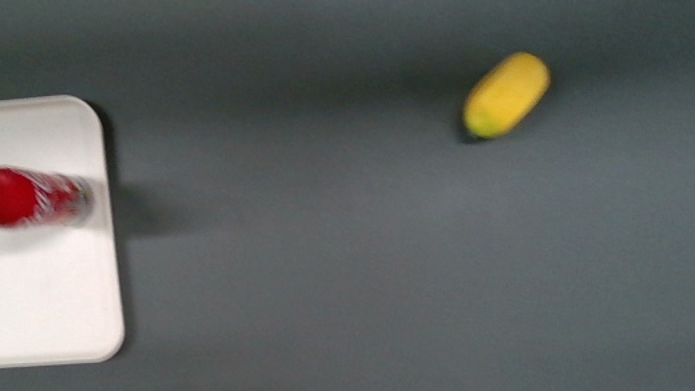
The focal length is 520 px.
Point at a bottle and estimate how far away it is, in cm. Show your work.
Location: (6, 196)
Edges: (3, 167), (3, 226)
Span in pixels = 226 - 167 = 59 px
Physical span ≈ 4.6 cm
Depth = focal length · physical span / span in pixels = 520 · 4.6 / 59 = 40.5 cm
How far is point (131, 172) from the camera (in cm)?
51.7
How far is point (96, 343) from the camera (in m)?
0.535
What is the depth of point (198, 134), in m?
0.510
